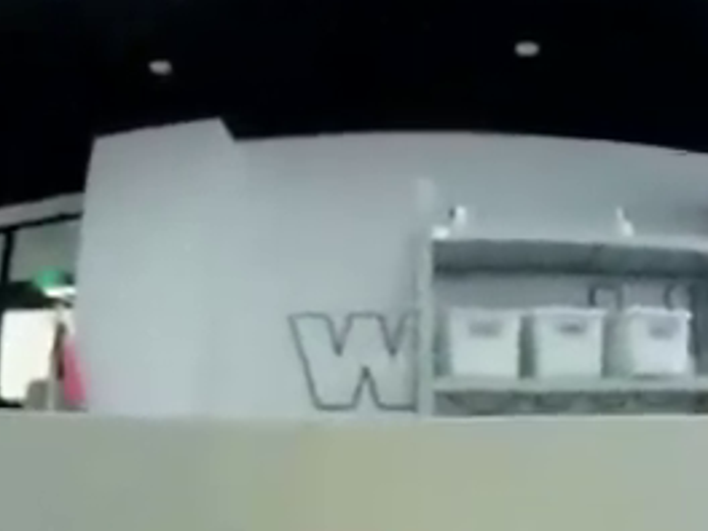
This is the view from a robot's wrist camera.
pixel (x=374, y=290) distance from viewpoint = 272cm
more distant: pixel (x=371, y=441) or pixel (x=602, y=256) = pixel (x=602, y=256)
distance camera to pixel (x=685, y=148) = 281cm
